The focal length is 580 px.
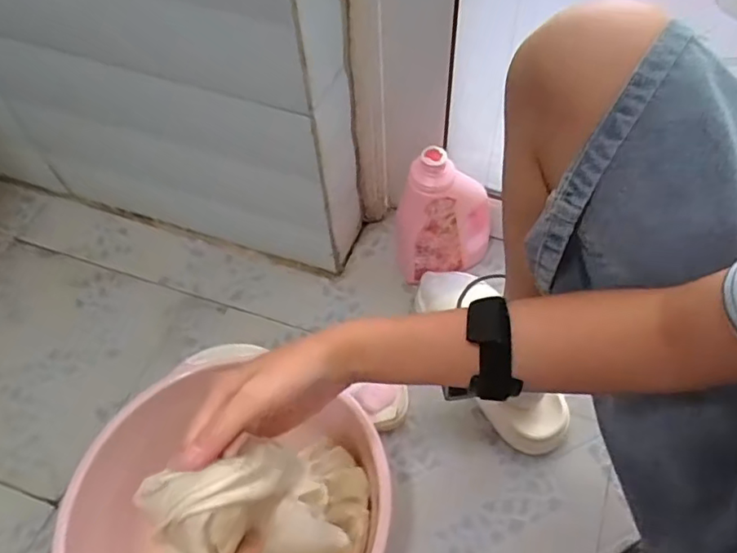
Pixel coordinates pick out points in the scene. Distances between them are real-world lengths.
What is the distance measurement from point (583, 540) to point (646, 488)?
0.710ft

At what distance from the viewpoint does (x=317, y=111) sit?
705 mm

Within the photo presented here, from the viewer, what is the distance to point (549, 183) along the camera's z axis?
1.372ft

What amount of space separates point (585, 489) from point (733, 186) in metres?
0.446

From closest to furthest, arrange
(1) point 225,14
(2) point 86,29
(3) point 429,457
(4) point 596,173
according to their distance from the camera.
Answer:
(4) point 596,173
(1) point 225,14
(2) point 86,29
(3) point 429,457

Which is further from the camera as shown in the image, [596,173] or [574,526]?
[574,526]

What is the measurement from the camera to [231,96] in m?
0.624

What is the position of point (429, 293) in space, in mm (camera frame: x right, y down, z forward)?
(83, 23, 758)

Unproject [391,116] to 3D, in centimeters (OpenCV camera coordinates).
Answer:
(3.0, -19.8, 71.5)

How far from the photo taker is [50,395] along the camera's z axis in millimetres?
768

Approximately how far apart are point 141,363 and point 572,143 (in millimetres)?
627

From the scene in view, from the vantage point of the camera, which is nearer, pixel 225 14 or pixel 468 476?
pixel 225 14

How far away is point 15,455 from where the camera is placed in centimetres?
73.0

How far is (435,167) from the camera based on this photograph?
0.657 metres

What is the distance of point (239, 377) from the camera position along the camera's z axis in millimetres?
387

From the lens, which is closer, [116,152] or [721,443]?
[721,443]

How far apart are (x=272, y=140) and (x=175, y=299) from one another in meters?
0.304

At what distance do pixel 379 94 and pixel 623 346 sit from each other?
0.452 meters

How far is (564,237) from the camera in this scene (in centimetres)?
38.6

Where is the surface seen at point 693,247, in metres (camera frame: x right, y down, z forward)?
(0.205, -0.018, 0.346)

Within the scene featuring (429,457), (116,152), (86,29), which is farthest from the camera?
(116,152)

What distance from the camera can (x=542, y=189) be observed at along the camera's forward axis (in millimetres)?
423

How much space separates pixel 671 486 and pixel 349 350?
276 mm
